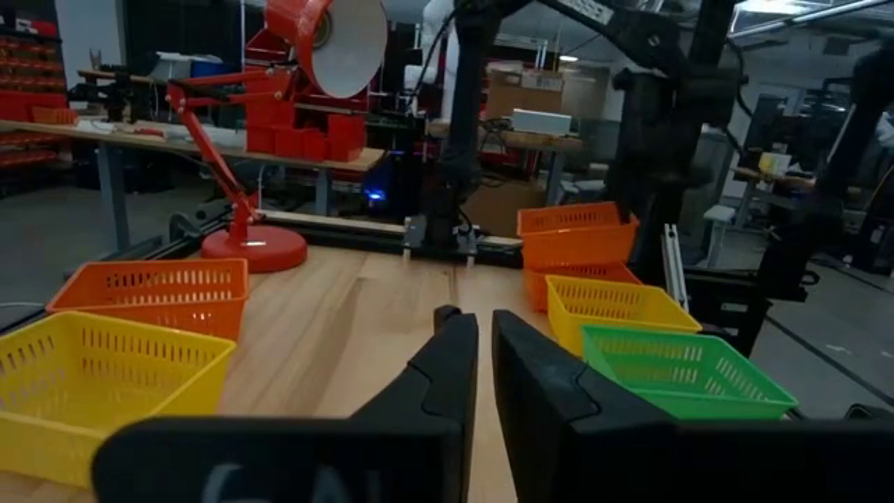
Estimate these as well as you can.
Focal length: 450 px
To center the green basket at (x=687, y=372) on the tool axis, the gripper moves 9 inches right and 9 inches down.
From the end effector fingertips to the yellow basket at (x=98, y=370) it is 16 inches.
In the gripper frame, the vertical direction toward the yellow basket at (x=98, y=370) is down.
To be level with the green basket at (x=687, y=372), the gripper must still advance 12 inches.
